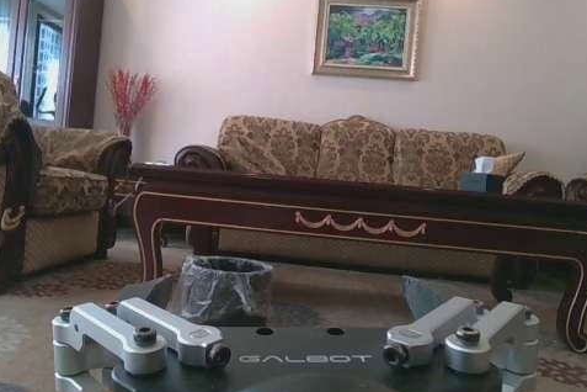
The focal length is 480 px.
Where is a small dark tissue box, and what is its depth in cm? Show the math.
Position in the image: (476, 180)
Edges: (461, 180), (502, 184)
Apparent size = √((502 - 461)² + (184 - 180)²) = 41 px
Physical size ≈ 16.3 cm
Depth = focal length × physical size / apparent size = 480 × 16.3 / 41 = 190.8 cm
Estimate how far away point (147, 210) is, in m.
1.795
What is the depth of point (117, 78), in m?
3.748
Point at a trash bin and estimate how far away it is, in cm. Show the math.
Position in the image: (225, 291)
Edges: (180, 290), (270, 290)
Apparent size = 270 - 180 = 90 px
Physical size ≈ 22.4 cm
Depth = focal length × physical size / apparent size = 480 × 22.4 / 90 = 119.5 cm
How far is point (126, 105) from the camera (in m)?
3.816
